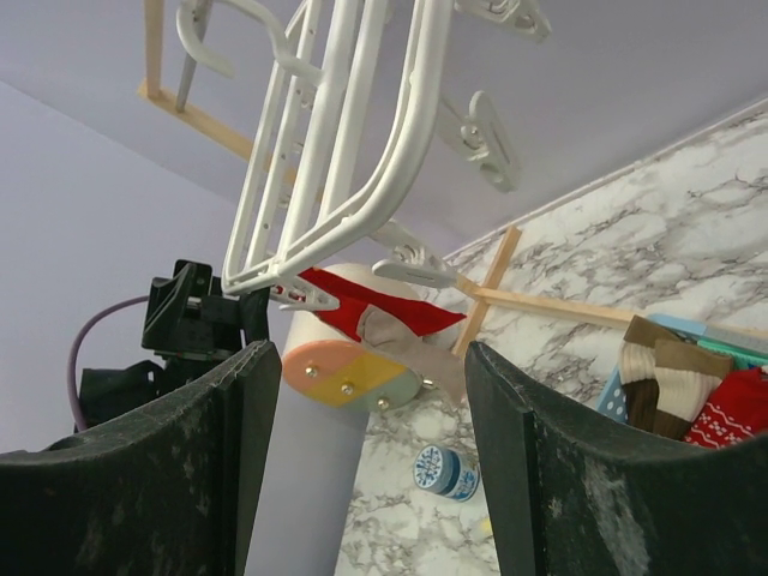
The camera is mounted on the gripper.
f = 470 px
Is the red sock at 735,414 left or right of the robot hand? right
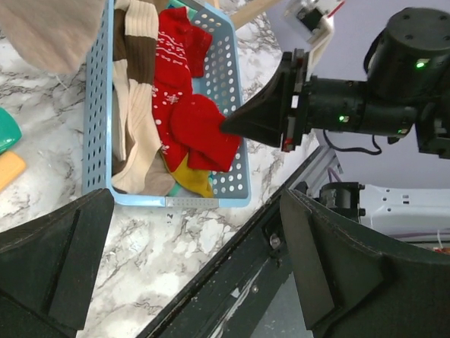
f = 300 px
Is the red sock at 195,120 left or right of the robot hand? left
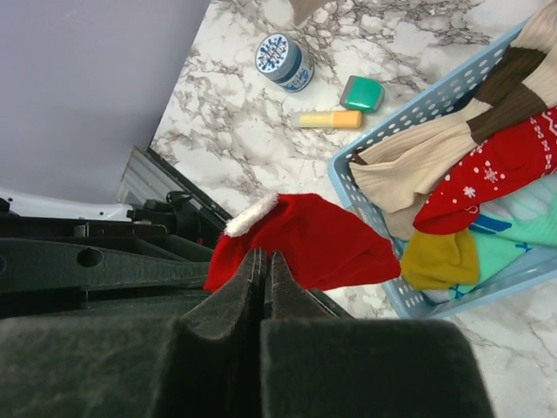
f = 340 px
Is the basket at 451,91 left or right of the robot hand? right
